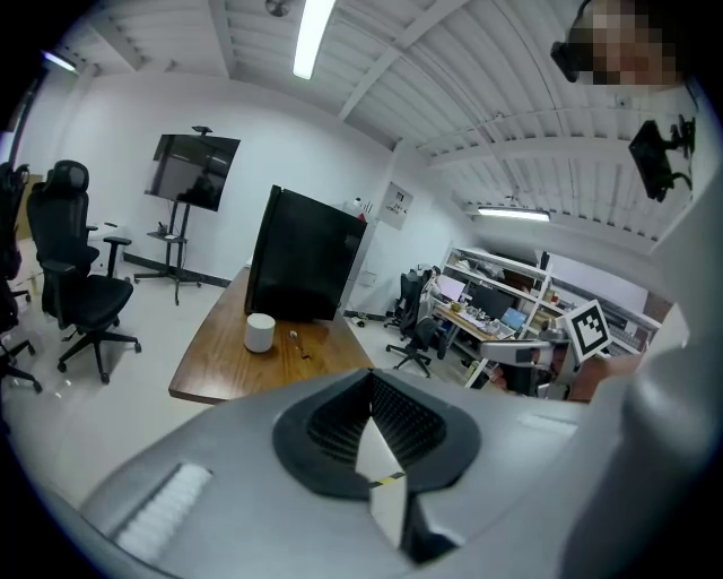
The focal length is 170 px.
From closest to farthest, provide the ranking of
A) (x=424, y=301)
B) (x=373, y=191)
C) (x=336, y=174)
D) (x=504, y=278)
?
1. (x=424, y=301)
2. (x=336, y=174)
3. (x=373, y=191)
4. (x=504, y=278)

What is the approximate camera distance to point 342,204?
5.679 feet

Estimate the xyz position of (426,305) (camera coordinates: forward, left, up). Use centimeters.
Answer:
(176.5, -66.7, -19.5)

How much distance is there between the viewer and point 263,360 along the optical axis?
0.429 metres

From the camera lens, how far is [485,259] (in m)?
3.323

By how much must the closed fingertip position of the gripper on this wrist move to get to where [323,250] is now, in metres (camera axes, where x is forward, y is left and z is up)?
(0.521, 0.162, 0.195)

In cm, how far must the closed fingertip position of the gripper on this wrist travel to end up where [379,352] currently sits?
209.1

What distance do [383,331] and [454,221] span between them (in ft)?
8.814

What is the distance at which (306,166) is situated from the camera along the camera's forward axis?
1832 mm

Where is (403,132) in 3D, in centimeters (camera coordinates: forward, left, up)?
(196.6, -58.2, 227.5)

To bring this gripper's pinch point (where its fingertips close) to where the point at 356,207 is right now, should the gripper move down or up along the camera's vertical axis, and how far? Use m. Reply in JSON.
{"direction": "up", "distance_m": 0.952}

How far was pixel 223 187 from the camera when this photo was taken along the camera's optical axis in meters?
1.159

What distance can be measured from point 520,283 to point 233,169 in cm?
613.1

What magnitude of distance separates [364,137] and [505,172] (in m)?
1.981

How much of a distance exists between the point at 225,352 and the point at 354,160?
8.403 ft

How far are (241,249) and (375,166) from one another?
2.173 meters

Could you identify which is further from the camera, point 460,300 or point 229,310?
point 460,300

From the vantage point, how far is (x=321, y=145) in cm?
179.5

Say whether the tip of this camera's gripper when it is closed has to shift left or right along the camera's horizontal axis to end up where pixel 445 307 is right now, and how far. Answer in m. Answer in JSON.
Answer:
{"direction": "right", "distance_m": 1.248}

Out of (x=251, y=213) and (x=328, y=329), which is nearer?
(x=328, y=329)

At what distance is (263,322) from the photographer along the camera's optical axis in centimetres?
44.7

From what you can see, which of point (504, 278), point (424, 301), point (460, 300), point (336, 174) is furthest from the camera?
point (504, 278)

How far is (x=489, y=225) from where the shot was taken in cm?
331.9

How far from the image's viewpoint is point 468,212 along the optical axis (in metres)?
3.241

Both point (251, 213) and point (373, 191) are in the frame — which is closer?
point (251, 213)

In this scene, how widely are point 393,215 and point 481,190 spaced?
6.108 feet

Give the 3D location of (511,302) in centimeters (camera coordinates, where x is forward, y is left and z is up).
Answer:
(194.4, -204.2, -20.5)
